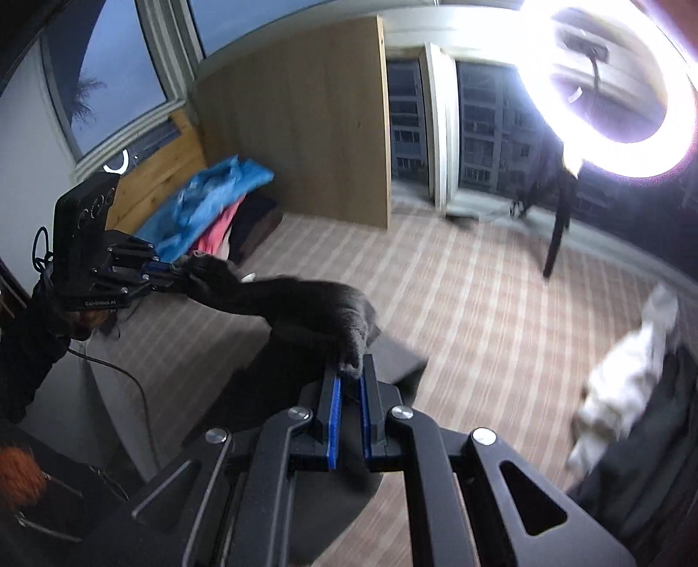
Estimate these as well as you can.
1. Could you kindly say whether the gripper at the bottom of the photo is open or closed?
It is nearly closed, with its jaws pinching the dark fabric.
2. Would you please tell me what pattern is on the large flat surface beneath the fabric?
It has a checked pattern of pale lines on a beige or pinkish-brown background.
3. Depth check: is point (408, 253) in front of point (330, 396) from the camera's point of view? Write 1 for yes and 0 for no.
0
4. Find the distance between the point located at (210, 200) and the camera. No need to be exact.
approximately 16 in
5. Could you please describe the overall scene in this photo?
Two grippers are holding a piece of dark fabric above a flat surface, in a room with windows along its sides. More fabric items lie in piles at the left and right, including a shiny blue item and a white one. A bright ring light stands near the windows at the upper right.
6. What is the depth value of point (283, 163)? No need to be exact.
approximately 21 in
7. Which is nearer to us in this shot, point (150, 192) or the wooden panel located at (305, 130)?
the wooden panel located at (305, 130)
